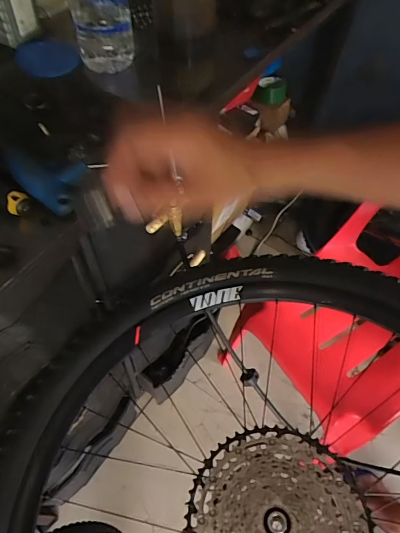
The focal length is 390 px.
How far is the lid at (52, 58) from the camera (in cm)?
65.4
